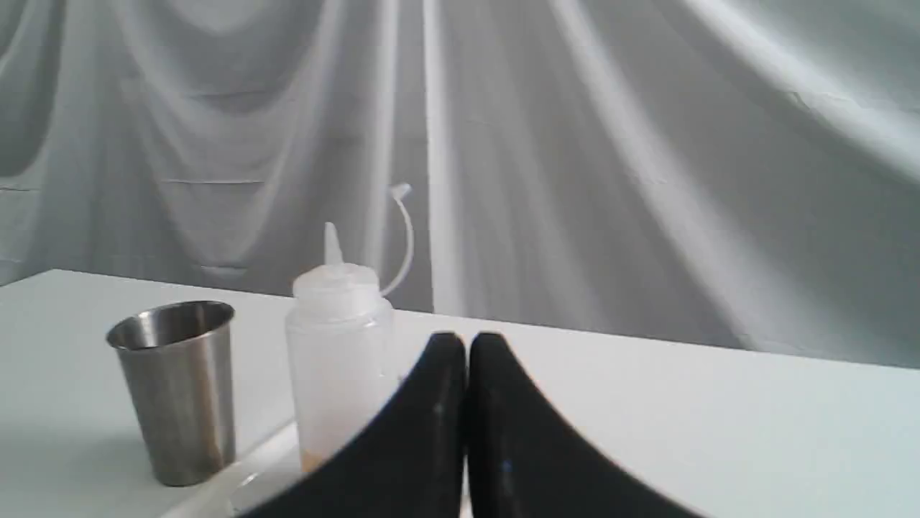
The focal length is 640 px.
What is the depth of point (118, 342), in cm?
48.5
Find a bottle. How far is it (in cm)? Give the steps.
Pixel: (340, 317)
Edge pixels: (286, 319), (392, 332)
Size in the image = sqrt((392 - 286)^2 + (332 - 319)^2) = 107 px
Actual size: about 7.2 cm
Depth = focal length * actual size / size in the image = 640 * 7.2 / 107 = 43.1 cm
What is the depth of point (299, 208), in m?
1.109
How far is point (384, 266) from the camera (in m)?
1.080
